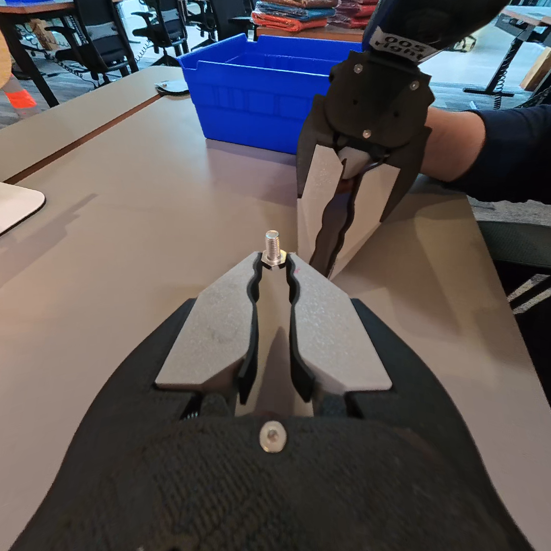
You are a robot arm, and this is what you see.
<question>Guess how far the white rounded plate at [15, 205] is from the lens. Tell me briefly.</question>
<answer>About 27.4 cm from the camera.</answer>
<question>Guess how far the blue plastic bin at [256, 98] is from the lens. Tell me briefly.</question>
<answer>About 31.3 cm from the camera.</answer>
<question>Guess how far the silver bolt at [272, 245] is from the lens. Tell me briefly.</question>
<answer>About 12.3 cm from the camera.</answer>
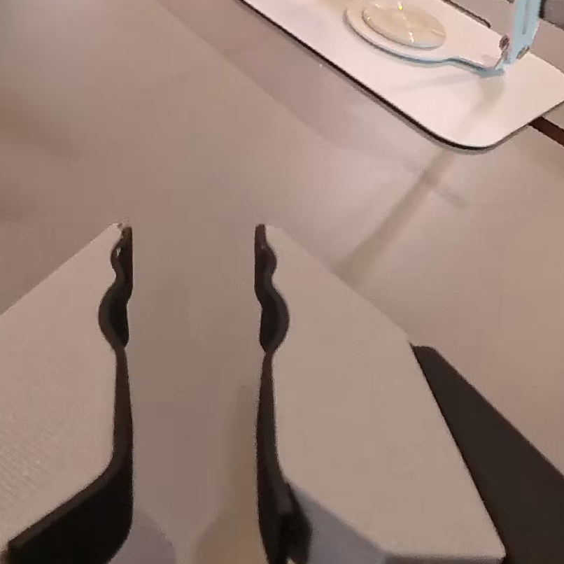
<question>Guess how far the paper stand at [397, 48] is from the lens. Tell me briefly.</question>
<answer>About 40.7 cm from the camera.</answer>
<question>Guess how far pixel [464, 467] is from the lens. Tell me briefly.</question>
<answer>About 7.8 cm from the camera.</answer>
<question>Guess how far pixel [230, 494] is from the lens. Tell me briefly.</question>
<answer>About 18.6 cm from the camera.</answer>
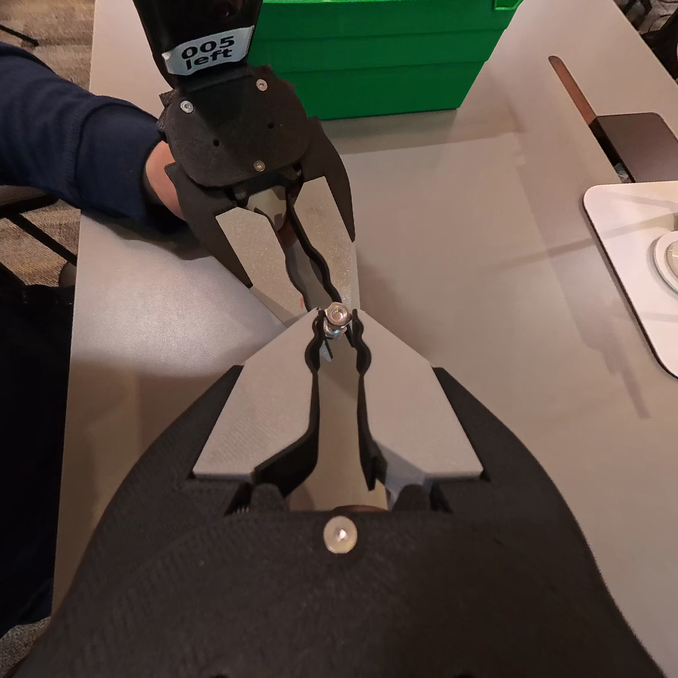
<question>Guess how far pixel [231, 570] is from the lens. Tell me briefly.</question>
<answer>About 4.5 cm from the camera.</answer>
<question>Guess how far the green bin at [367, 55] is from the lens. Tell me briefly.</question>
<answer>About 26.7 cm from the camera.</answer>
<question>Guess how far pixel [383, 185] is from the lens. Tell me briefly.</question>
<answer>About 30.4 cm from the camera.</answer>
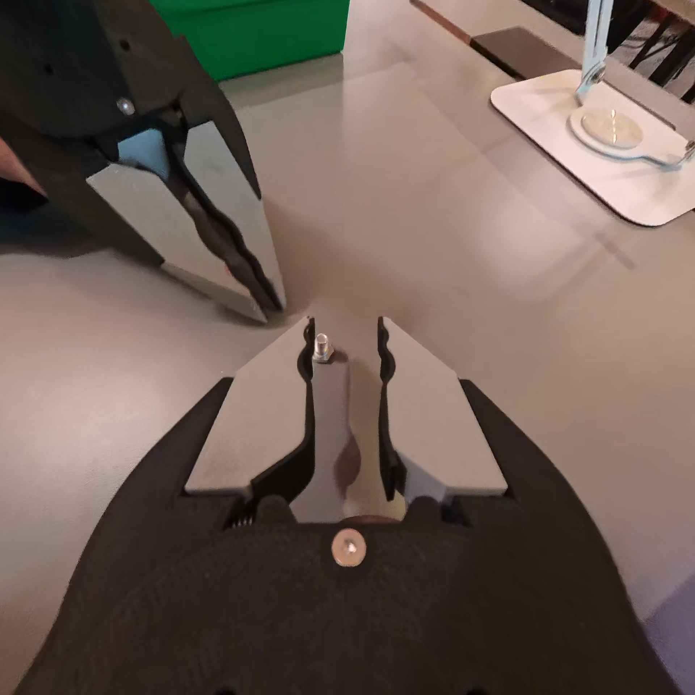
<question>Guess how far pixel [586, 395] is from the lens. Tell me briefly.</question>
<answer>About 19.2 cm from the camera.</answer>
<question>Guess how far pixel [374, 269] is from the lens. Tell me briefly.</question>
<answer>About 22.0 cm from the camera.</answer>
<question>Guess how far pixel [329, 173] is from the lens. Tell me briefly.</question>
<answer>About 25.8 cm from the camera.</answer>
